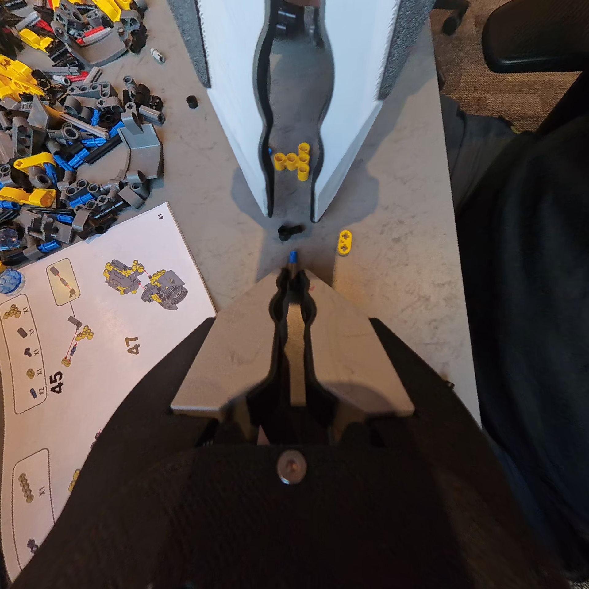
### Depth of point x=88, y=259 from the viewer? (in millimeters) Tell me briefly.
Point x=88, y=259 lies at roughly 161 mm from the camera.

### How far does the camera sit from point x=325, y=370? (in millimeters) Tell me briefly.
The z-distance from the camera to point x=325, y=370 is 75 mm.

### what depth is point x=163, y=139 at
(in millimeters) Tell me briefly.
Seen from the camera, point x=163, y=139 lies at a depth of 180 mm.

### Is point x=282, y=14 nearer to the point the photo was taken from than point x=577, y=150? True or false?
False

